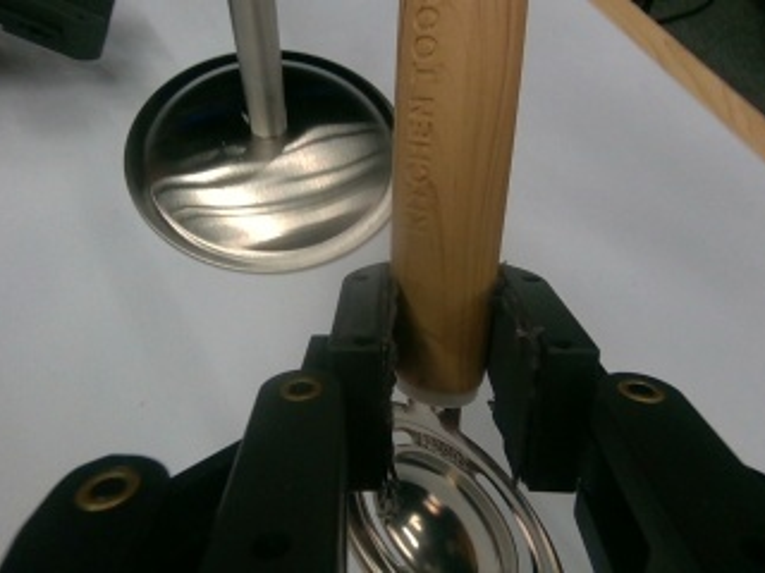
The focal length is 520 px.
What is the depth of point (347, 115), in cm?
28.7
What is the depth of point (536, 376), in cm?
7.6
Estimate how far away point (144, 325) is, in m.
0.23
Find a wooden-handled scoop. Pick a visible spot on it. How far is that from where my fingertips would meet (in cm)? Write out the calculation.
Where the fingertips would meet: at (429, 316), depth ≈ 11.2 cm
Wooden-handled scoop: at (462, 34), depth ≈ 8.1 cm
Forward = object depth − fingertip depth = 8.1 − 11.2 = -3.1 cm
Right of the fingertips ≈ 0.3 cm
Down from the fingertips ≈ -4.6 cm
Distance = √(forward² + right² + down²) = √((-3.1)² + 0.3² + (-4.6)²) = 5.6 cm
